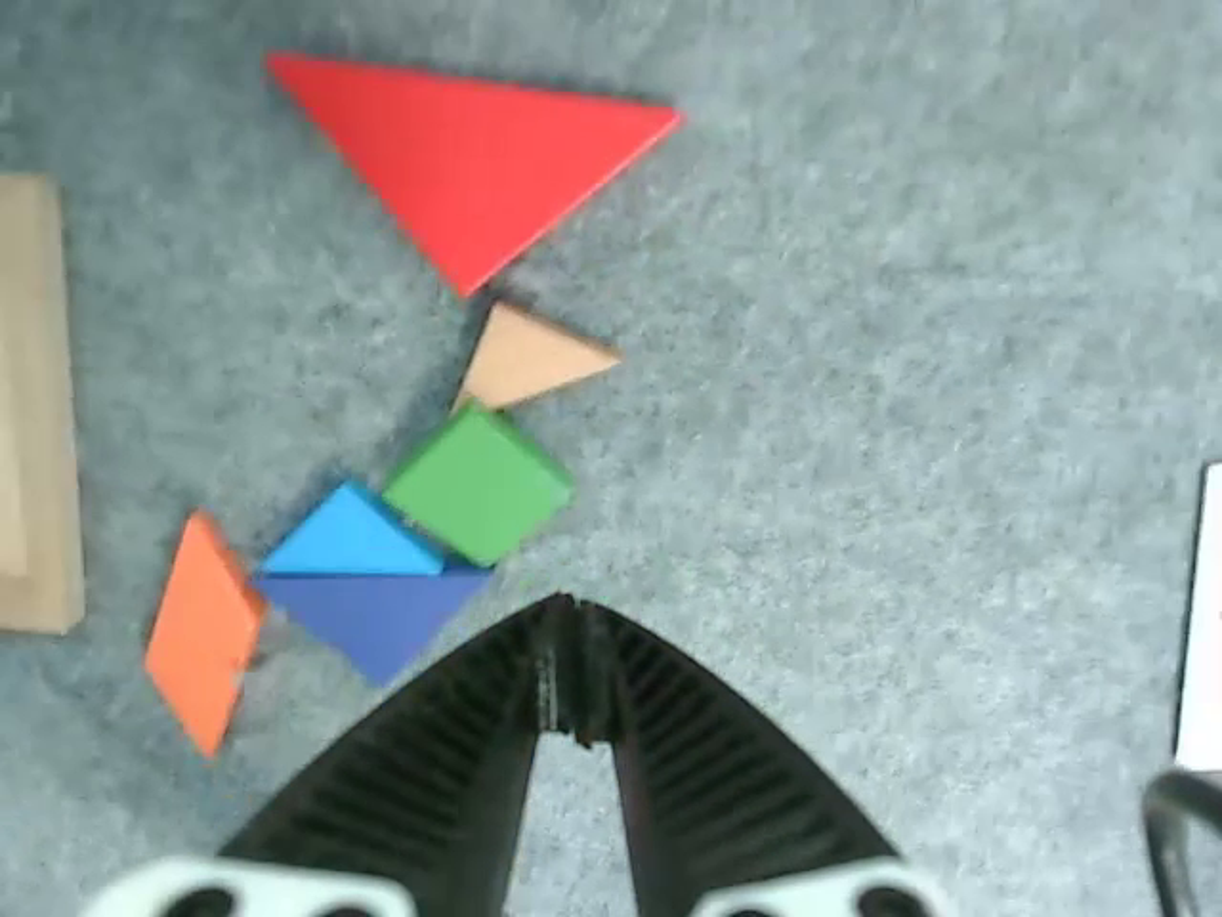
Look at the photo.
Taking depth into account, what's the distance between the light blue triangle @ (348, 541) and the orange parallelogram @ (205, 627)? (Unit: metres)
0.048

How far away does the dark blue triangle @ (371, 614) sit from the point where this was shot? (Unit: metres)
0.235

Checking: how far is the orange parallelogram @ (205, 627) from my camera right now? (Unit: metres)
0.235

How wide is the green square @ (478, 480), so I know how far to open the claw? (Unit: metres)
0.036

